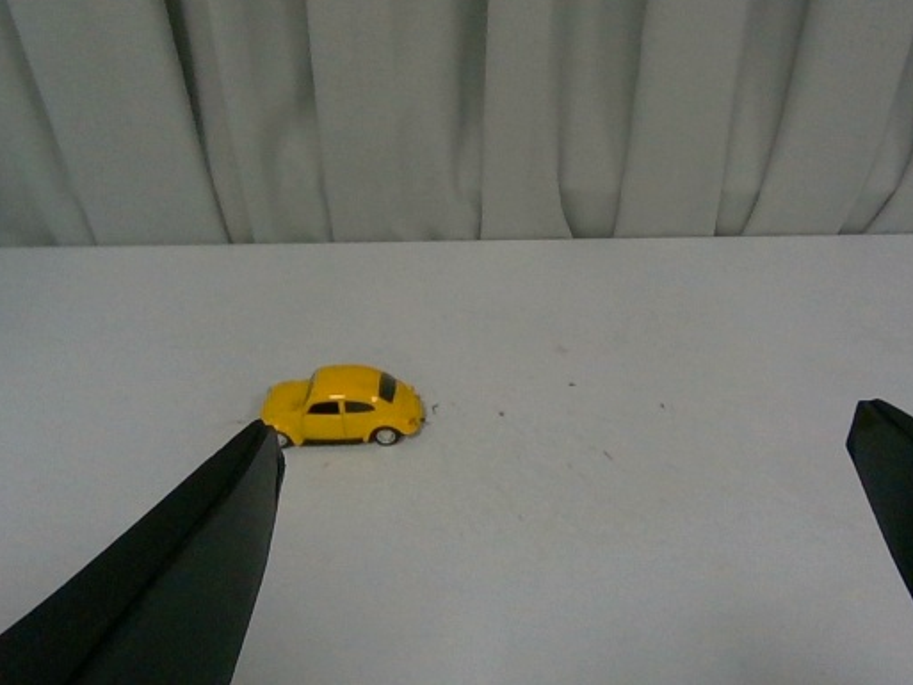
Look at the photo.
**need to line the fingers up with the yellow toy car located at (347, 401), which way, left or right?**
left

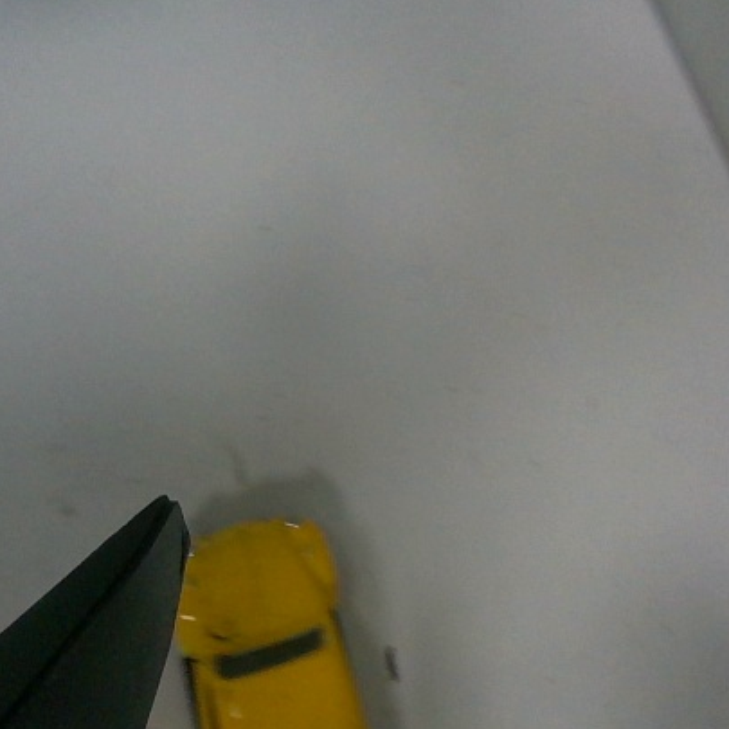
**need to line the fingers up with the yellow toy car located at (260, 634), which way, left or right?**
left

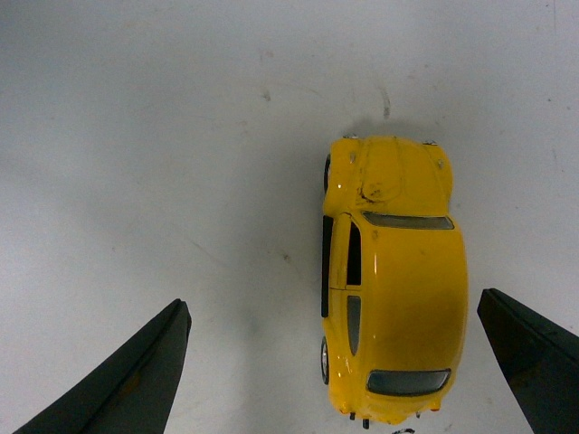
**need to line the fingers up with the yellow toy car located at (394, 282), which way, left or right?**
right

